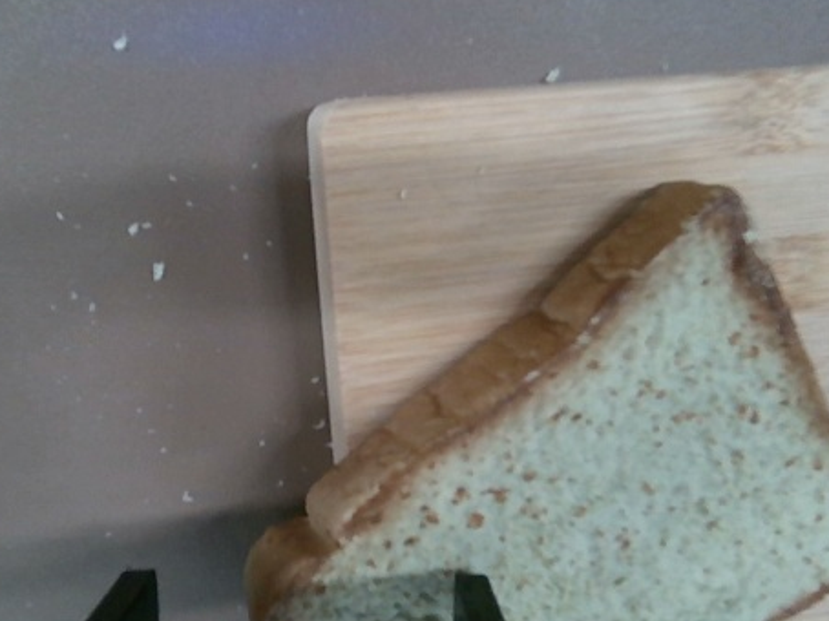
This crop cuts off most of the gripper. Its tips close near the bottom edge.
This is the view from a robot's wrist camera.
Measure the gap from the fingertips to the cutting board at (x=451, y=199). I need it in cm. 9.7
